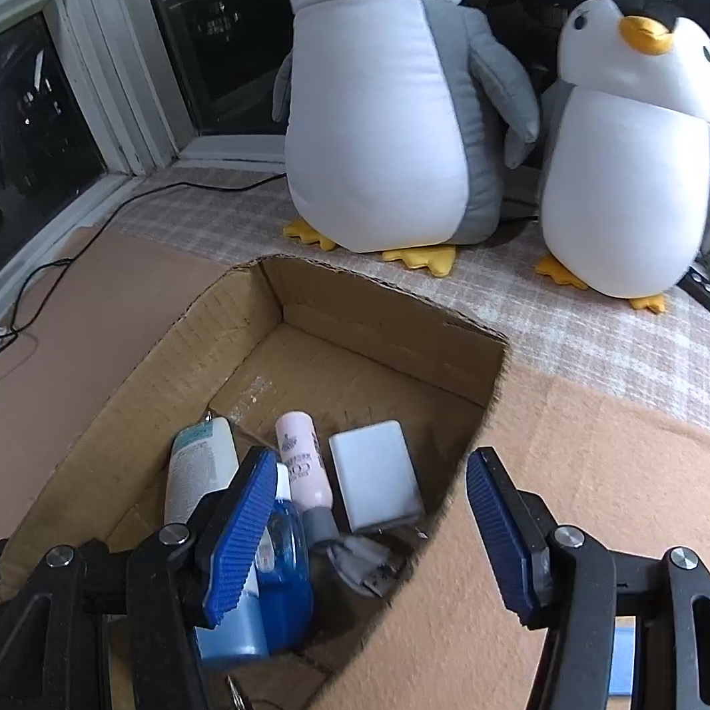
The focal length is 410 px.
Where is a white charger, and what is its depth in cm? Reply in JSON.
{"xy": [377, 479], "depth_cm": 18.0}
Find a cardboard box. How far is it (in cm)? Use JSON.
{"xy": [285, 335], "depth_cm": 27.2}
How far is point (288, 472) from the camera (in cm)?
18.4
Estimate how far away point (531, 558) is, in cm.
6.8
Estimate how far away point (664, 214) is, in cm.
19.0
